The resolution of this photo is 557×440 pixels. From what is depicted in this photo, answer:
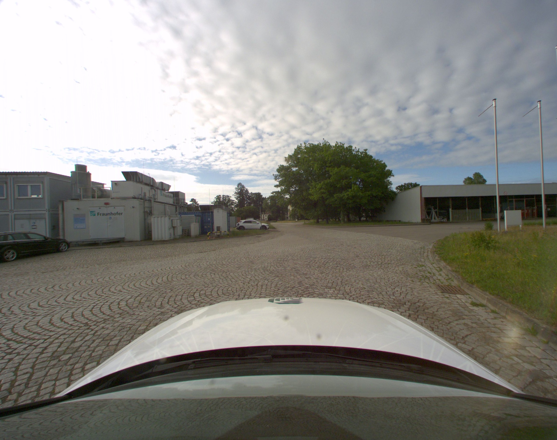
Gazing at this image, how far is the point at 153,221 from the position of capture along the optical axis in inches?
685

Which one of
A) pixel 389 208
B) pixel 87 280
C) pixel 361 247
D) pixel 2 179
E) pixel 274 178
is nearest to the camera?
pixel 87 280

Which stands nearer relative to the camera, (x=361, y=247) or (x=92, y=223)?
(x=361, y=247)

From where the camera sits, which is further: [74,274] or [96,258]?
[96,258]

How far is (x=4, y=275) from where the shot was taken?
25.0 feet

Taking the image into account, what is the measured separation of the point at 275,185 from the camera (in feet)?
150

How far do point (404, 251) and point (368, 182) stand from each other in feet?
78.8

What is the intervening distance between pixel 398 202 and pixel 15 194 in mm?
45729

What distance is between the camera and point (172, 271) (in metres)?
6.45

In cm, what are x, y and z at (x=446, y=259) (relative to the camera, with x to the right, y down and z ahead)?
(512, 126, 651)

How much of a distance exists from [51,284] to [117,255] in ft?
21.8

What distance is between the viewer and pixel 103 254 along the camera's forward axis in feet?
38.8

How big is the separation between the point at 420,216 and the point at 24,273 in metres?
38.9

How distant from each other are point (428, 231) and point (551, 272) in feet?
51.7

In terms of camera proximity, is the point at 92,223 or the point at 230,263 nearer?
the point at 230,263

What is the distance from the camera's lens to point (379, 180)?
1482 inches

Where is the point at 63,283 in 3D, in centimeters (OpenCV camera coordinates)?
(-572, 166, 545)

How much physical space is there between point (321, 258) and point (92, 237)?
1900cm

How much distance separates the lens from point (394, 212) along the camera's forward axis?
37.4m

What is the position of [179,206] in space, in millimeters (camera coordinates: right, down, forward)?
(-13345, -1520, 26971)

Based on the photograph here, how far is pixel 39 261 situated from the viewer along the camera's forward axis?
10090mm

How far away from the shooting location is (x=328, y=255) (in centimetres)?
853

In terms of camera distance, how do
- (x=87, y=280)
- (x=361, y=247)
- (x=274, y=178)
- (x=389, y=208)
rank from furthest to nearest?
(x=274, y=178) → (x=389, y=208) → (x=361, y=247) → (x=87, y=280)
